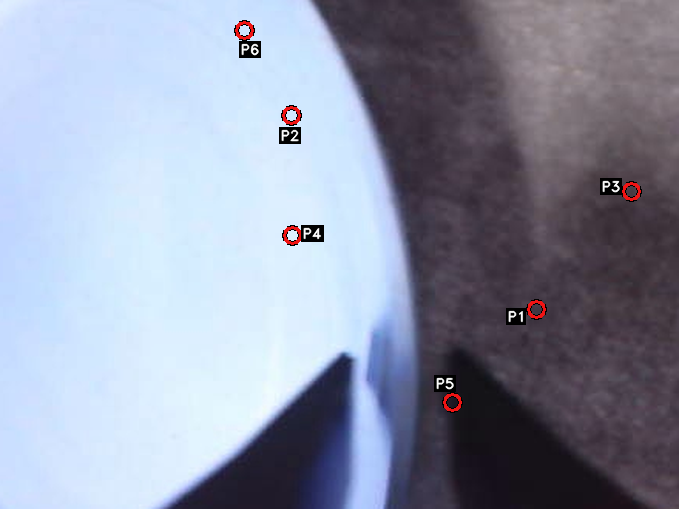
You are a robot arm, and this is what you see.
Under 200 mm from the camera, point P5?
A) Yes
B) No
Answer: A
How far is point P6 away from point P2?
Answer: 20 mm
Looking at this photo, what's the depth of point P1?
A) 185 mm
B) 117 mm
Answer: B
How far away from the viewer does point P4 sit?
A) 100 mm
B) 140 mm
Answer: B
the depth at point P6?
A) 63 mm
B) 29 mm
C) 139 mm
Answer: C
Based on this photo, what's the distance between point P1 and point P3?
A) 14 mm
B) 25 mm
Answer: B
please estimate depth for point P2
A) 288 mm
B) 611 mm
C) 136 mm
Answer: C
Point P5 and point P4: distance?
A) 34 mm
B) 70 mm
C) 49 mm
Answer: C
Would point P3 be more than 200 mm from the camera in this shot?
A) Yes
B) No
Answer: B
